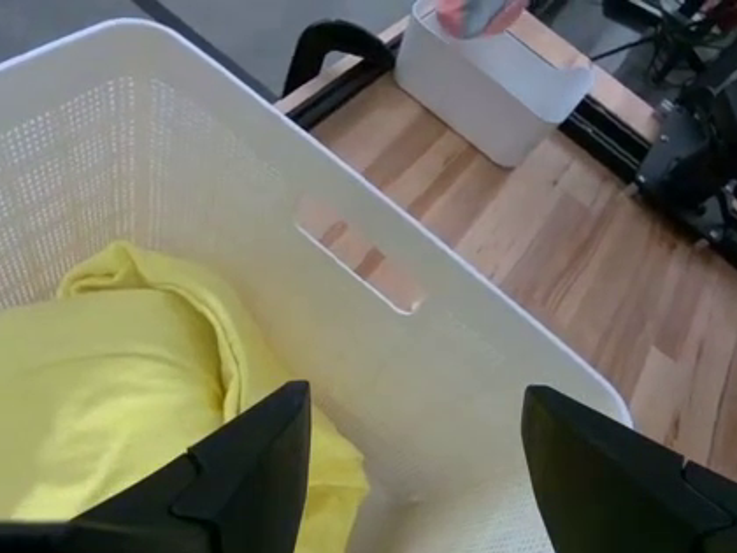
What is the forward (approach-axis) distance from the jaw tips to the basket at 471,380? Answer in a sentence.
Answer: Depth-wise, along the approach, the basket at 471,380 lies in front of the fingers by 0.167 metres.
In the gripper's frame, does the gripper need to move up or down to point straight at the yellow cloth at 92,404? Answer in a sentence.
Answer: In the tool frame, pointing straight at the yellow cloth at 92,404 requires the gripper to move down.
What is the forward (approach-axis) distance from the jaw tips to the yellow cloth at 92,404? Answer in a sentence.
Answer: Depth-wise, along the approach, the yellow cloth at 92,404 lies in front of the fingers by 0.121 metres.
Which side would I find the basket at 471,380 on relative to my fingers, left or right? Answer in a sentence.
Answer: With respect to the fingers, the basket at 471,380 is located on the right.
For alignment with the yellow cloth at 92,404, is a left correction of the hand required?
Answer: yes
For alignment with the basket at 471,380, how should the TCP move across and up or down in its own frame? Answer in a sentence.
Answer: To center the basket at 471,380 on the tool axis, the gripper moves 0.042 metres right and 0.073 metres down.
